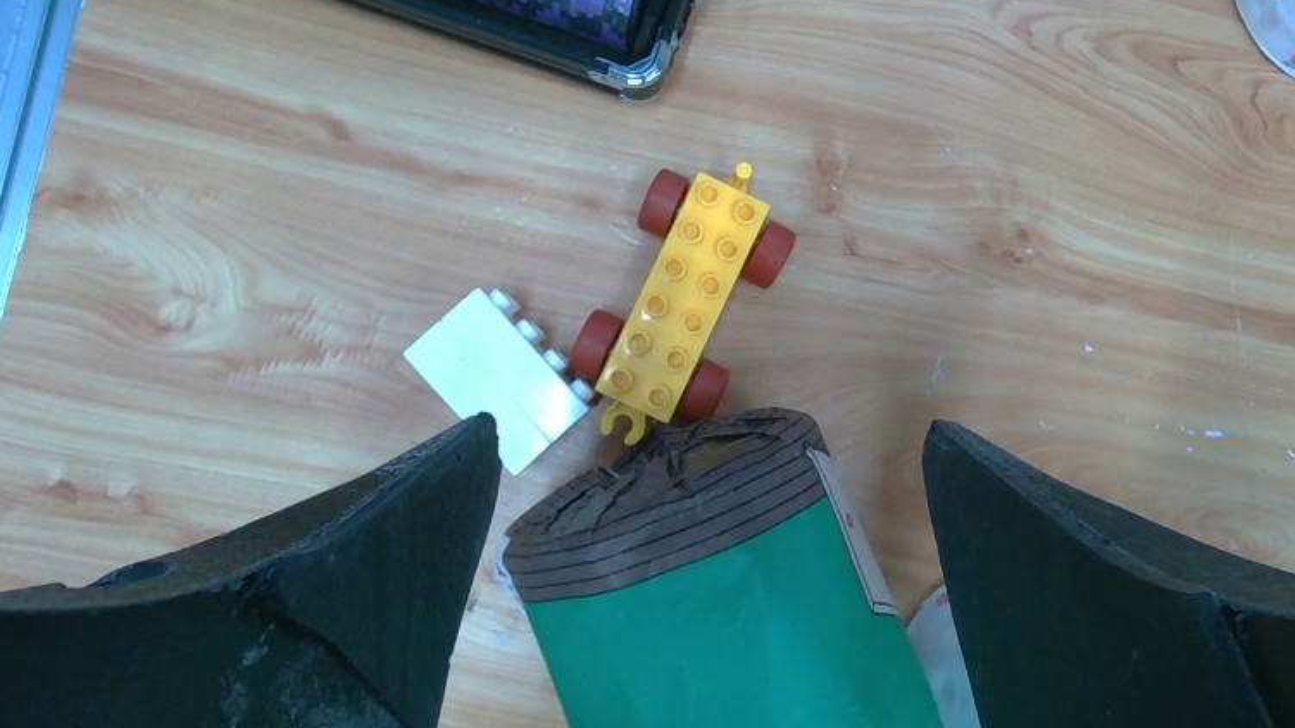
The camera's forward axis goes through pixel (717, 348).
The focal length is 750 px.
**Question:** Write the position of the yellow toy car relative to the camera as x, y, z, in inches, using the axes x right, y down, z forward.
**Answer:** (-0.5, -0.8, 11.5)

